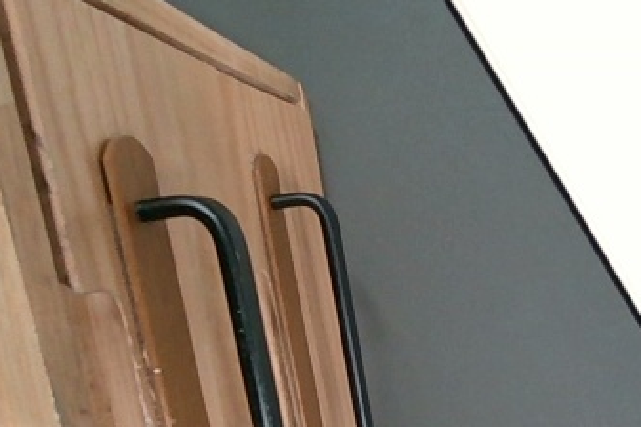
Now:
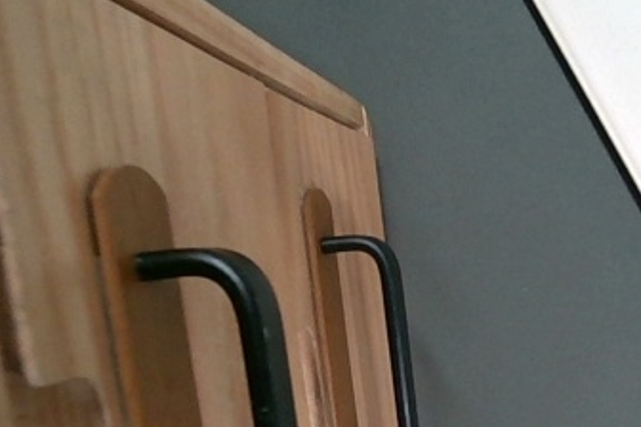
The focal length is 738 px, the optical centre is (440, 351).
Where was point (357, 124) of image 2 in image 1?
[295, 99]
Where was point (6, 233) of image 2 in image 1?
[52, 185]
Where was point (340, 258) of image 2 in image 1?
[287, 213]
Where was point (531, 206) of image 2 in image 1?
[450, 166]
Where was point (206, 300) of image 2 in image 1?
[186, 240]
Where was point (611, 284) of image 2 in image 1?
[522, 231]
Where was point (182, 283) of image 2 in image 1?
[168, 225]
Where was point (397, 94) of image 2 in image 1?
[329, 71]
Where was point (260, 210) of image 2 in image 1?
[219, 172]
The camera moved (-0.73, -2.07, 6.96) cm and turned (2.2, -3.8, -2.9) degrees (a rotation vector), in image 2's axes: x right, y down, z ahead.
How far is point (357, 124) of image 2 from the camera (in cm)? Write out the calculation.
Match in image 1: (295, 99)
Lens distortion: small
Without the rotation = (295, 99) rotated by (-2.2, 3.8, 2.9) degrees = (359, 127)
Shift in y = 127 - 124 = 3 px, too small to triangulate
Depth by eye: about 41.6 cm
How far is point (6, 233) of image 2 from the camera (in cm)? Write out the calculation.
Match in image 1: (52, 185)
Lens distortion: small
Without the rotation = (52, 185) rotated by (-2.2, 3.8, 2.9) degrees = (123, 202)
Shift in x = 123 - 6 = 117 px
Pixels from centre = 123 - 440 = -317 px
Depth = (focal length * move right - pixels from centre * move ahead) / shift = (738 * (-0.73) - (-317) * 6.96) / 117 = (-538.74 - (-2206.32)) / 117 = 1667.58 / 117 = 14.3 cm
